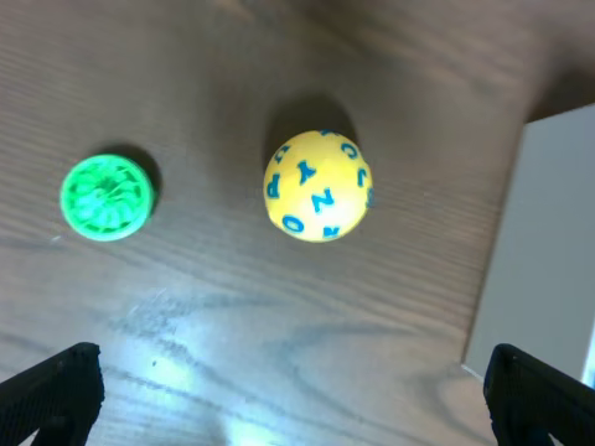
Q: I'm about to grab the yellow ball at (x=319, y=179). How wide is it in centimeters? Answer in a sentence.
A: The yellow ball at (x=319, y=179) measures 6.1 cm across.
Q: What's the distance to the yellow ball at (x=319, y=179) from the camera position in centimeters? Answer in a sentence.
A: The camera sees the yellow ball at (x=319, y=179) at a depth of 21.4 cm.
